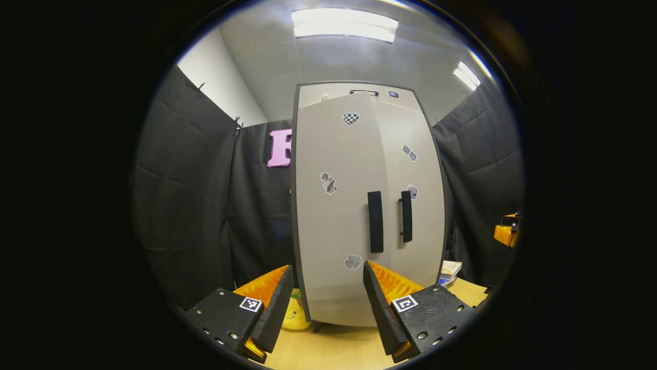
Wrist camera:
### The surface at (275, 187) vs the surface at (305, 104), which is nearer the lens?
It looks like the surface at (305, 104) is nearer.

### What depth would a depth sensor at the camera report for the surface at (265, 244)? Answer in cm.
109.9 centimeters from the camera.

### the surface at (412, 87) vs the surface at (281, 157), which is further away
The surface at (412, 87), it's more distant.

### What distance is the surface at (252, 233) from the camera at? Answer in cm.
The depth is 112.1 centimeters.

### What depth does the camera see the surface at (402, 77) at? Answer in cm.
Roughly 221.9 centimeters.

